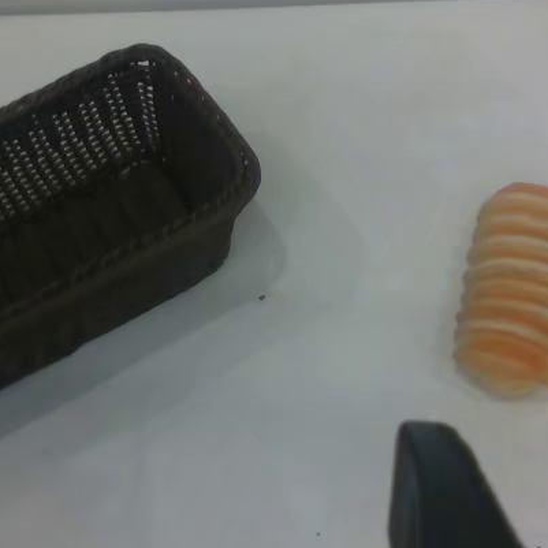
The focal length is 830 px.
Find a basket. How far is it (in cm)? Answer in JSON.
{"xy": [18, 237], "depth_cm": 64.5}
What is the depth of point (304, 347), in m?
0.548
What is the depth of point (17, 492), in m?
0.536
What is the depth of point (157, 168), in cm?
65.8
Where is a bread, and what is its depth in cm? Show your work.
Position in the image: (525, 254)
Edge pixels: (501, 394), (538, 185)
Apparent span = √((538 − 501)² + (394 − 185)²) = 212 px
Real span ≈ 13.7 cm
Distance = focal length × real span ÷ apparent span = 830 × 13.7 ÷ 212 = 53.6 cm
